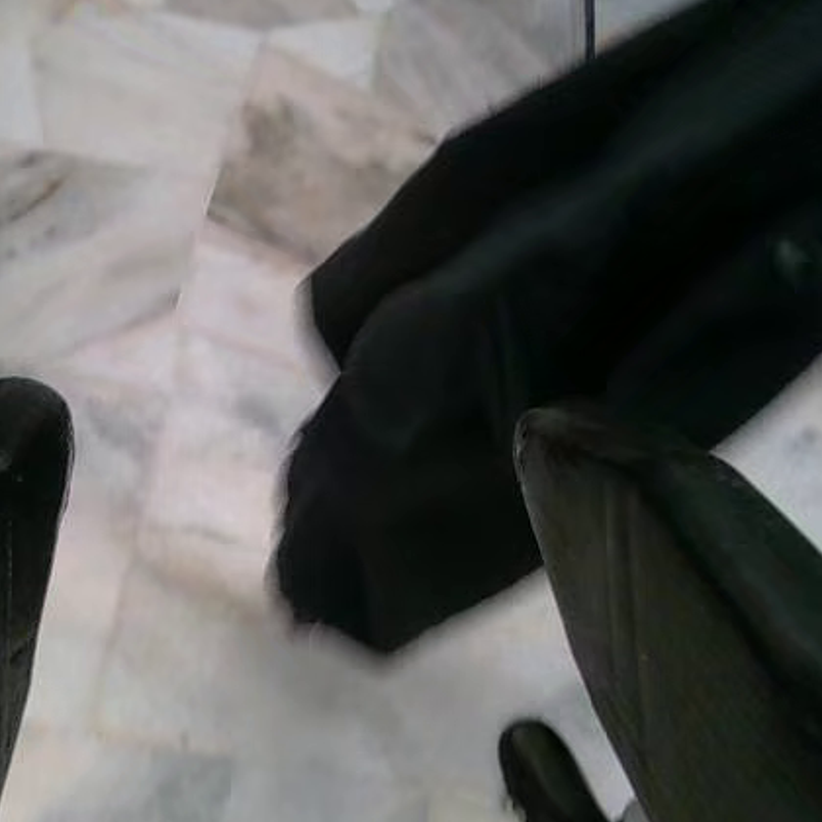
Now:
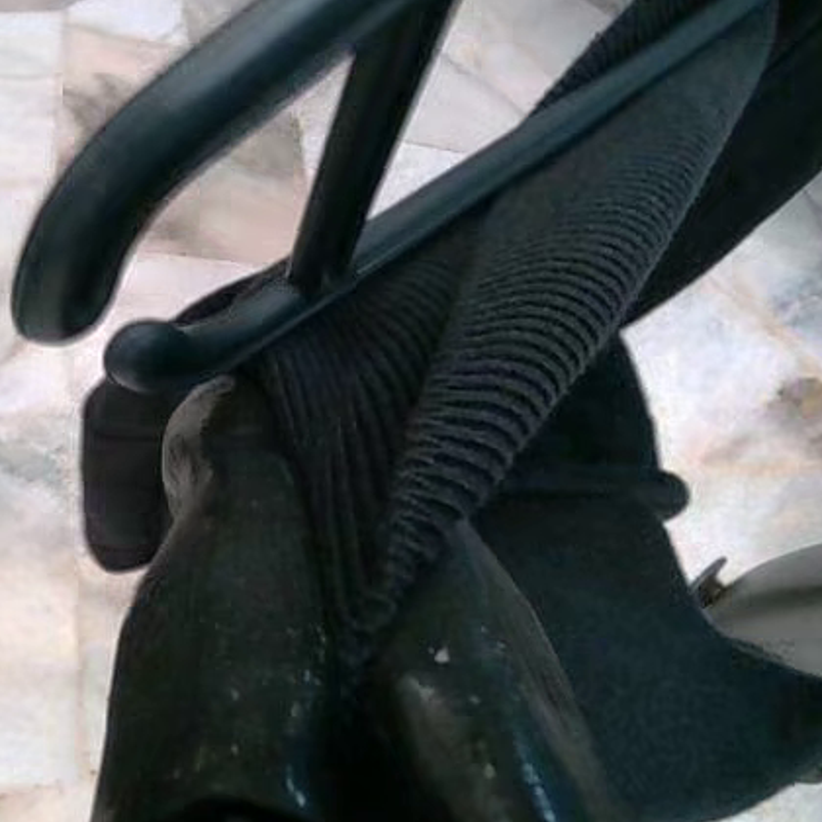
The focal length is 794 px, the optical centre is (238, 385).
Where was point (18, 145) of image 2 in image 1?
[189, 141]
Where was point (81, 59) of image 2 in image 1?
[267, 79]
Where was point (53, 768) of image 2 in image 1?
[65, 713]
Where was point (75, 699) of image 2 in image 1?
[101, 656]
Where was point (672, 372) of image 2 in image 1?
hidden
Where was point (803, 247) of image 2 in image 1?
out of view
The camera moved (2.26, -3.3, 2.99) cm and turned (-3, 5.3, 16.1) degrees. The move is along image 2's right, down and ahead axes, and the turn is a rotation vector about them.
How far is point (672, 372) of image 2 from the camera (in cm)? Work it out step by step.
Match in image 1: hidden, so can't triangulate
Estimated depth ≈ 92.6 cm
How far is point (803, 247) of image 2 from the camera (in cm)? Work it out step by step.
Match in image 1: out of view, so can't triangulate
Estimated depth ≈ 100.9 cm
